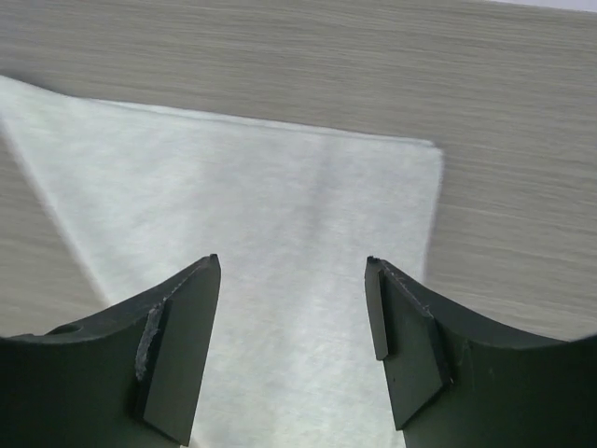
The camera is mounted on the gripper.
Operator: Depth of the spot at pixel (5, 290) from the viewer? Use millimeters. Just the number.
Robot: 386
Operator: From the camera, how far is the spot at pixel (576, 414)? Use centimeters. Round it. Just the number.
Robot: 4
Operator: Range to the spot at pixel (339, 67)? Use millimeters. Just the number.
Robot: 358
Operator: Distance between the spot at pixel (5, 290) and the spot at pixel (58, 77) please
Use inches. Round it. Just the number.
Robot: 9
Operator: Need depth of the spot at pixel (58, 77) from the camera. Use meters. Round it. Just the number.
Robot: 0.40
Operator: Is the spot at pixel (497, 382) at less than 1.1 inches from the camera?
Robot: No
